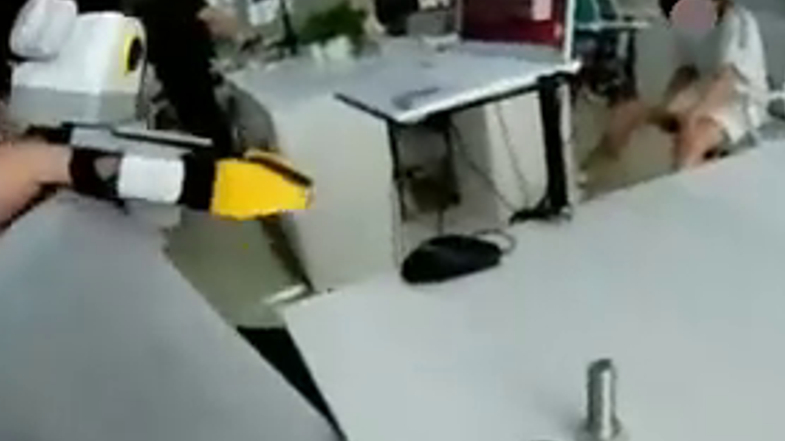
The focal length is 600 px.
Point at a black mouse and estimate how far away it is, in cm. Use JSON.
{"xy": [447, 258], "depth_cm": 64.0}
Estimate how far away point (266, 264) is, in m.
2.741
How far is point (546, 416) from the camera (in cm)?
43.7
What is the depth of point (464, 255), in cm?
64.3
